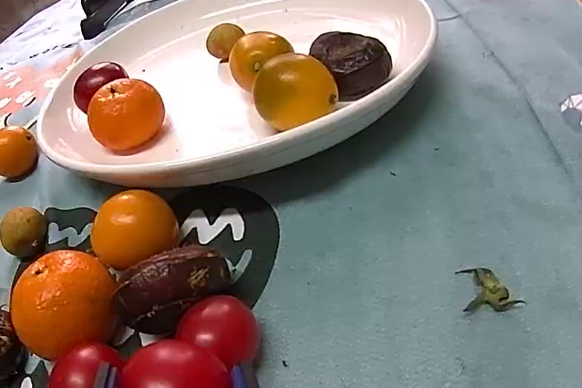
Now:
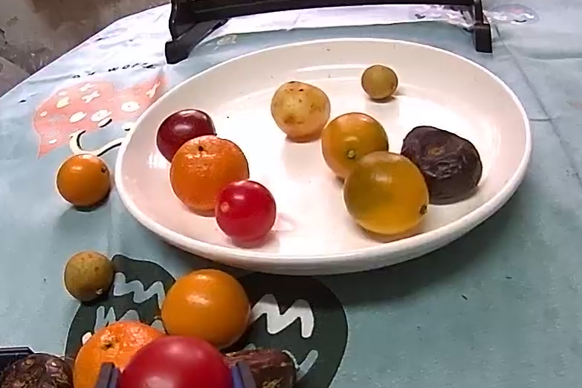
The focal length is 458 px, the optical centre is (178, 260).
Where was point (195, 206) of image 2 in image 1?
[115, 146]
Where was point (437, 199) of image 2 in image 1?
[350, 93]
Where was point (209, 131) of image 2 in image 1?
[120, 76]
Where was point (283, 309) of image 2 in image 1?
[212, 220]
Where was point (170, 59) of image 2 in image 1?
[87, 35]
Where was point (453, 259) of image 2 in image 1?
[376, 144]
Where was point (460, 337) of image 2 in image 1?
[395, 210]
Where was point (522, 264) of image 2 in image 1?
[448, 138]
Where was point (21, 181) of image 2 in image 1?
out of view
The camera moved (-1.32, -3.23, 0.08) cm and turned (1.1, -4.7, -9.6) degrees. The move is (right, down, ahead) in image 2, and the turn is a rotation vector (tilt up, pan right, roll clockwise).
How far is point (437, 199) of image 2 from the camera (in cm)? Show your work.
Same point in image 1: (350, 93)
Lens distortion: too large to triangulate
Depth by eye: about 20.3 cm
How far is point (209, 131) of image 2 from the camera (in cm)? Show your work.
Same point in image 1: (120, 76)
Lens distortion: too large to triangulate
Depth by eye: about 27.5 cm
